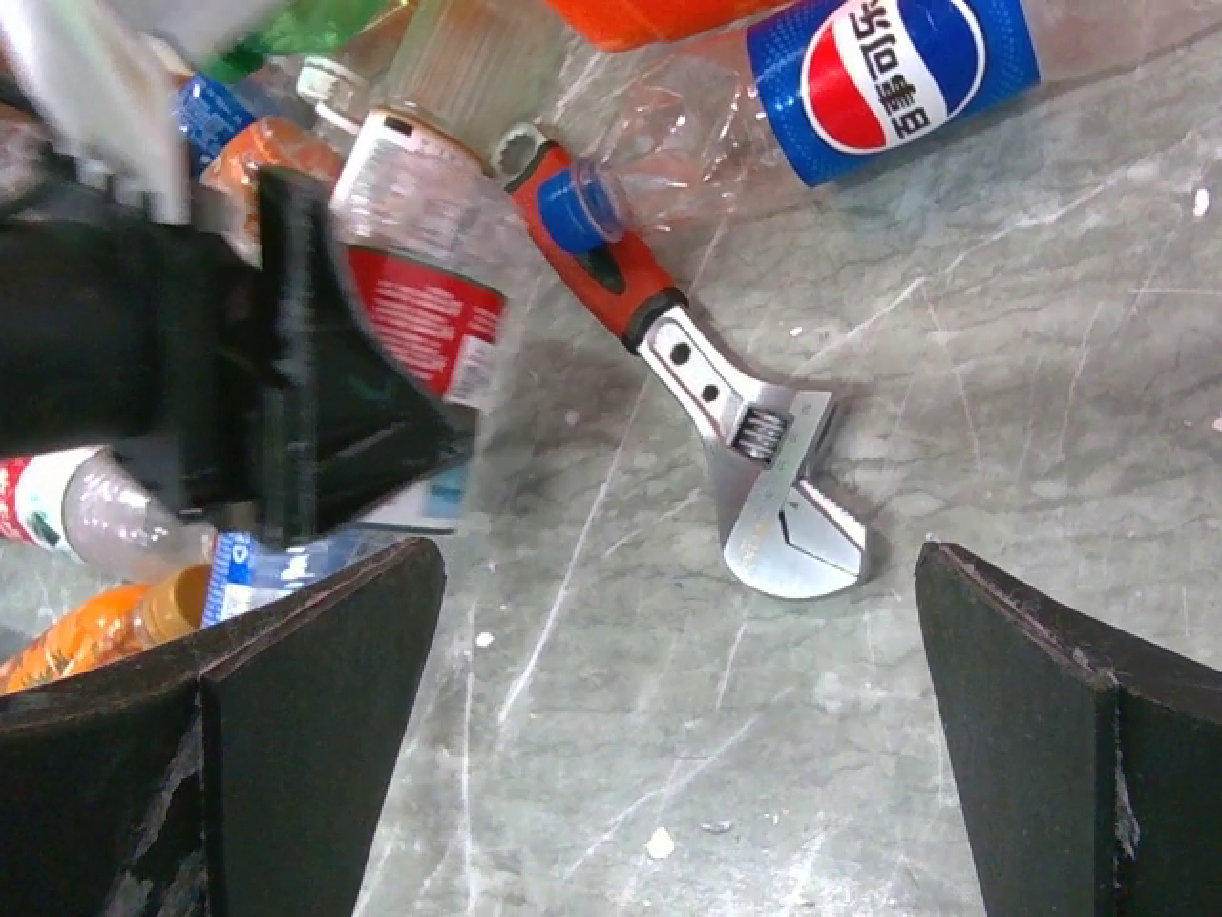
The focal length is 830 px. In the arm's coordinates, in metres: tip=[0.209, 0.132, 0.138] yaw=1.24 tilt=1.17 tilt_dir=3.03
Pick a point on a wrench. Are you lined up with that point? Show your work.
Wrench: at (793, 539)
Where the gripper would land, going straight down: (888, 603)
Gap right in the image ≈ -0.026 m
Gap up in the image ≈ 0.020 m
Image right, in the arm's axes = (cos(yaw), sin(yaw)) = (cos(1.24), sin(1.24)) = (0.325, 0.946)
Image up, in the arm's axes = (-sin(yaw), cos(yaw)) = (-0.946, 0.325)
Move = gap right × image right + gap up × image up = -0.026 × (0.325, 0.946) + 0.020 × (-0.946, 0.325) = (-0.027, -0.018) m
New position = tip + move = (0.209, 0.132) + (-0.027, -0.018) = (0.182, 0.114) m
Length of the move = √((-0.027)² + (-0.018)²) = 0.032 m
Lined up (within 0.02 m)? 0.032 ≥ 0.02, so no
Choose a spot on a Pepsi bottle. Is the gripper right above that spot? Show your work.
Pepsi bottle: at (776, 104)
Where the gripper would land, going straight down: (888, 603)
Gap right in the image ≈ -0.010 m
Gap up in the image ≈ 0.147 m
Image right, in the arm's axes = (cos(yaw), sin(yaw)) = (cos(1.24), sin(1.24)) = (0.325, 0.946)
Image up, in the arm's axes = (-sin(yaw), cos(yaw)) = (-0.946, 0.325)
Move = gap right × image right + gap up × image up = -0.010 × (0.325, 0.946) + 0.147 × (-0.946, 0.325) = (-0.142, 0.038) m
New position = tip + move = (0.209, 0.132) + (-0.142, 0.038) = (0.067, 0.170) m
Length of the move = √((-0.142)² + 0.038²) = 0.147 m
Lined up (within 0.02 m)? 0.147 ≥ 0.02, so no
